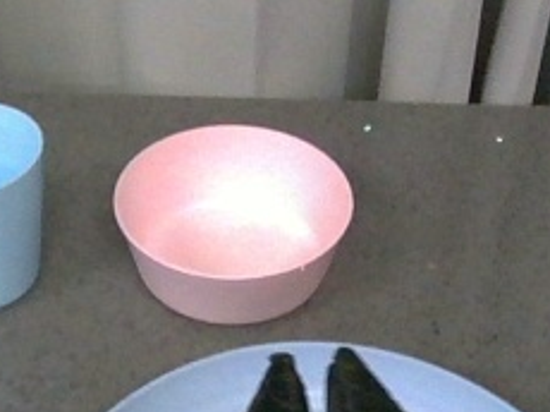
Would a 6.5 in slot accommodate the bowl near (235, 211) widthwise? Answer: yes
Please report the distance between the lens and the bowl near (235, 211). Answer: 525 mm
